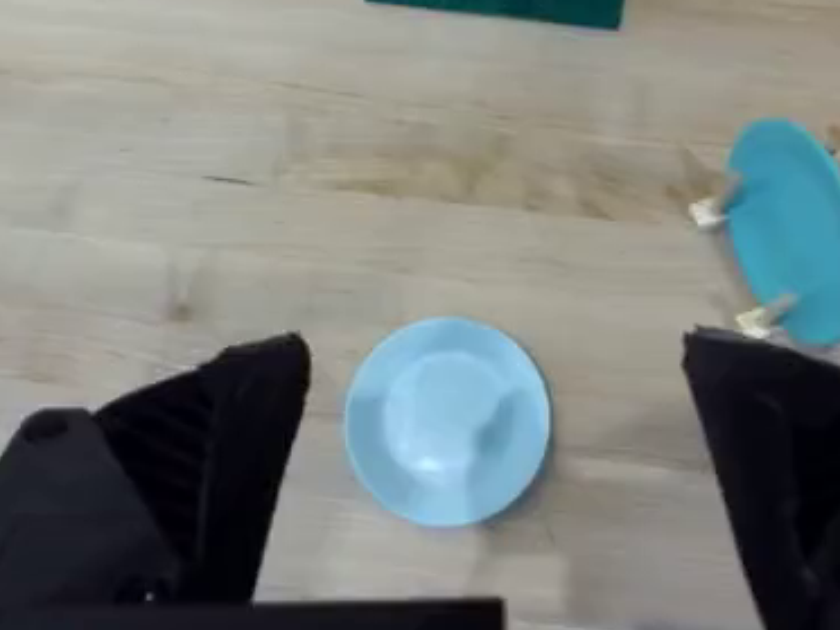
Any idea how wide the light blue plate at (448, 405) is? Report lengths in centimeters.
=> 11 cm.
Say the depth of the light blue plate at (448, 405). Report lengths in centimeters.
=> 46 cm.
